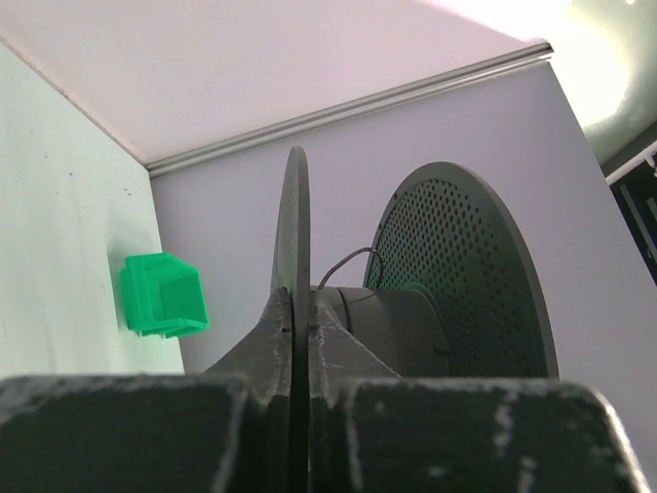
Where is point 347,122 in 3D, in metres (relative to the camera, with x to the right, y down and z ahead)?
(0.042, -0.284, 1.019)

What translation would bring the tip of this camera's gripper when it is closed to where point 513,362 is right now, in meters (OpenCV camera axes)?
(0.066, 0.017, -0.008)

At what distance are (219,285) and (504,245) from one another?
0.85 m

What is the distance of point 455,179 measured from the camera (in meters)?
0.18

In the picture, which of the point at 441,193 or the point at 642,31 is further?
the point at 642,31

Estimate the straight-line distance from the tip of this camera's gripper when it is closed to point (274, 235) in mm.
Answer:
827

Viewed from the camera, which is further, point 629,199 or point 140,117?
point 629,199

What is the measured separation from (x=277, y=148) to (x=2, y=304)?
0.68 m

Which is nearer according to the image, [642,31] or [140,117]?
[140,117]

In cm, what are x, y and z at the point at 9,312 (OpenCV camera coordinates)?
(-33.2, 6.9, 44.0)

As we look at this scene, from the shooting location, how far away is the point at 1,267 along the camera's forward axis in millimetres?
447

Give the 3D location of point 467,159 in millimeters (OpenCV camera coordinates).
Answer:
(303, -190, 982)

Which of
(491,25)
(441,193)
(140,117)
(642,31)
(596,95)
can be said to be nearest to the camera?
(441,193)

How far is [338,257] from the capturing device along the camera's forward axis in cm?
94.6

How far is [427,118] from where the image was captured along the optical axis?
3.312 feet

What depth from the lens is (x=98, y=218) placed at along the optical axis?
68.0cm

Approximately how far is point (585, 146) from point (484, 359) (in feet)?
3.25

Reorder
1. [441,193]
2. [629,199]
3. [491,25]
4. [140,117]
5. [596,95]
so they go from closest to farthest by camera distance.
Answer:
1. [441,193]
2. [140,117]
3. [491,25]
4. [596,95]
5. [629,199]

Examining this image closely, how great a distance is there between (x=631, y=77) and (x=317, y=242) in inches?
65.08

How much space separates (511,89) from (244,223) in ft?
2.21

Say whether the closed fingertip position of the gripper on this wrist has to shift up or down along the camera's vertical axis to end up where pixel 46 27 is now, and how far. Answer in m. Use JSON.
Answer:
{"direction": "up", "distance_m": 0.324}

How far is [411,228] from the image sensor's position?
0.22 metres

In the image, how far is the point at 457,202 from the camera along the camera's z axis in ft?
0.59

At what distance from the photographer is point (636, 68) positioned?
69.02 inches

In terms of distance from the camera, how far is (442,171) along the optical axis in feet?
0.64

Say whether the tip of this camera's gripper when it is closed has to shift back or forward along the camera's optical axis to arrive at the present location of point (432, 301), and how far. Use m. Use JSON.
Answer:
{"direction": "forward", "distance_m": 0.045}

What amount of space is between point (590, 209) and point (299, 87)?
2.150ft
